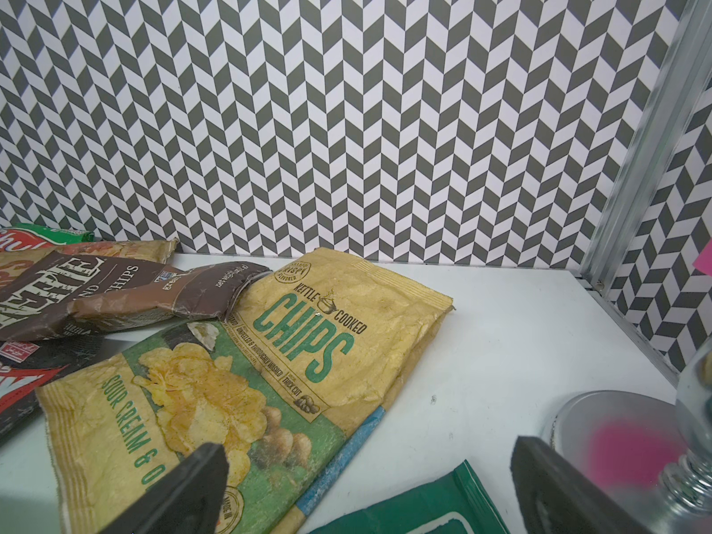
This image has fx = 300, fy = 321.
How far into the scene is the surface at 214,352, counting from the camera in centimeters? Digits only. 28.1
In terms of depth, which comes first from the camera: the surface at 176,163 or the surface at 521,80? surface at 521,80
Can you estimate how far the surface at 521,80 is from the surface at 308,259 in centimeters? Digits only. 33.7
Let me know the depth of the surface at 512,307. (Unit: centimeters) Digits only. 39.1
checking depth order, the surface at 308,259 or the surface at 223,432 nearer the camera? surface at 223,432
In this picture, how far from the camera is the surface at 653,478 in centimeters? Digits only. 20.9
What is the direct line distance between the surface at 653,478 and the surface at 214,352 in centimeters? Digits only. 35.3
